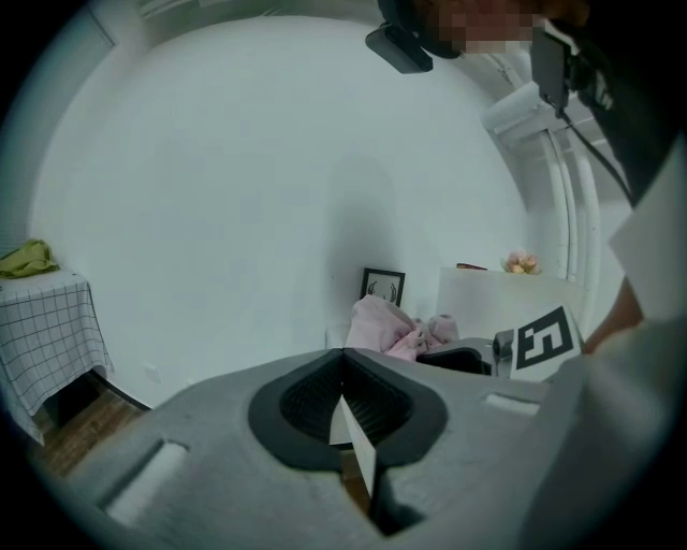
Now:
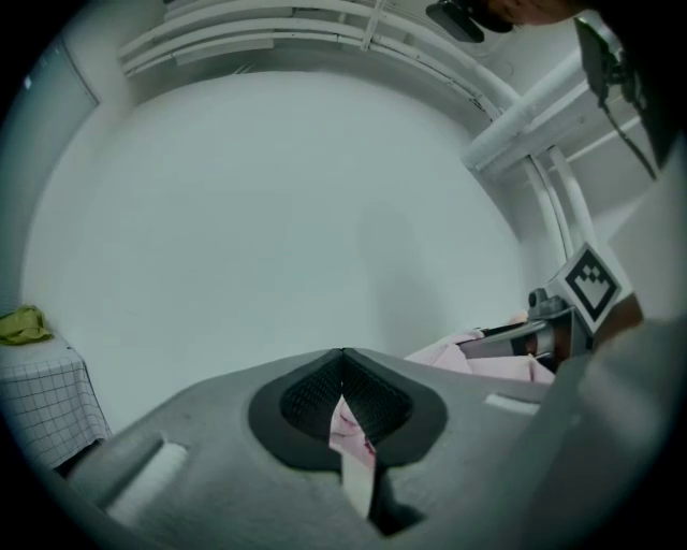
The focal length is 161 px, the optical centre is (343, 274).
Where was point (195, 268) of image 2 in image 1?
[221, 165]
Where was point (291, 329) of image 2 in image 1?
[306, 222]
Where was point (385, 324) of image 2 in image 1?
[392, 235]
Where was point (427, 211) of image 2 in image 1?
[441, 150]
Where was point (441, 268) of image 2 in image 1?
[449, 201]
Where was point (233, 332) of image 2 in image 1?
[250, 222]
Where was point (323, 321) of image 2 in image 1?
[336, 219]
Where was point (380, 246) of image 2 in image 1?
[394, 166]
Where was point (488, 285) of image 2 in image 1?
[491, 234]
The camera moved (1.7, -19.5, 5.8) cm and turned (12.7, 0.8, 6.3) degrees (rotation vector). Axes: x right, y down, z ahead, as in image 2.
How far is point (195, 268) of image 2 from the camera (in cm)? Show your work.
Same point in image 1: (221, 165)
Lens distortion: too large to triangulate
Depth ≈ 39.7 cm
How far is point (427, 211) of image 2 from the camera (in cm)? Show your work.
Same point in image 1: (441, 150)
Lens distortion: too large to triangulate
Depth ≈ 61.0 cm
